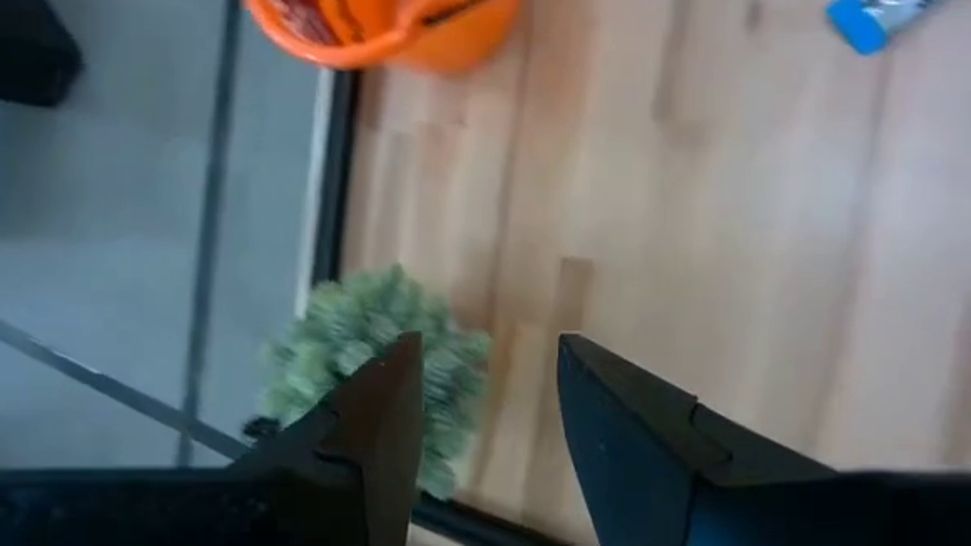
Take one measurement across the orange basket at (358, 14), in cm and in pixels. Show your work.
Actual size ≈ 16.9 cm
Opposite edges: (253, 14), (515, 14)
Apparent size = 515 − 253 = 262 px
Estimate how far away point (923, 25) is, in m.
0.29
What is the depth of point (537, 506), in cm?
39.4
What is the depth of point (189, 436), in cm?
178.5
